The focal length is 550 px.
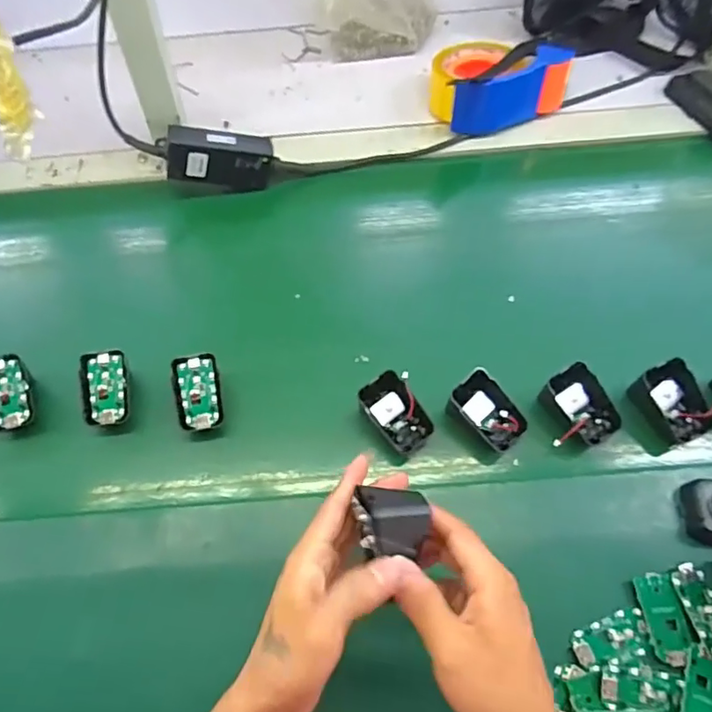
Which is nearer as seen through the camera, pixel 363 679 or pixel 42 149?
pixel 363 679

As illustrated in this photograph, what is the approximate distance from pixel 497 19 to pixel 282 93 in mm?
334

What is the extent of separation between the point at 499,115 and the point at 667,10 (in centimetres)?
33.3

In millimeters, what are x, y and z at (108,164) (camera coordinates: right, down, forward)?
(-311, -236, 676)

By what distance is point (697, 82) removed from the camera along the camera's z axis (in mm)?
727

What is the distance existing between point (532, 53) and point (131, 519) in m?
0.679

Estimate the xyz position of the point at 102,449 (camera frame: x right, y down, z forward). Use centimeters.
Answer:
(-26.3, 9.8, 53.9)

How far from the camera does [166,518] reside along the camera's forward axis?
0.443 meters

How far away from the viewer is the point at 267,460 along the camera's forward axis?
719 millimetres

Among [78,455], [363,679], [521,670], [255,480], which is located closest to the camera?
[521,670]

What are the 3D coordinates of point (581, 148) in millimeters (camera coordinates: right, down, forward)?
(269, -249, 714)

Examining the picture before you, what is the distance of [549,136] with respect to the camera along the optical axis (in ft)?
2.326

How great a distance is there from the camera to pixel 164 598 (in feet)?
1.407

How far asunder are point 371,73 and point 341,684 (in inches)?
28.77

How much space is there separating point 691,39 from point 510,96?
0.991 feet

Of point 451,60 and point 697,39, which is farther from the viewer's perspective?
point 697,39

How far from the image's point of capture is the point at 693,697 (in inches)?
15.87

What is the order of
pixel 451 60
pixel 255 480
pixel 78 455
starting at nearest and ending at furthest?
1. pixel 255 480
2. pixel 78 455
3. pixel 451 60

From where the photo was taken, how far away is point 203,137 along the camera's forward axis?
593 mm

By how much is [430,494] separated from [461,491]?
29 mm

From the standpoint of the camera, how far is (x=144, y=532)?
0.441 meters

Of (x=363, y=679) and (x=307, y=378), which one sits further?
(x=307, y=378)

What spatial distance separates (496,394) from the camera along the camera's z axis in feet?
1.627
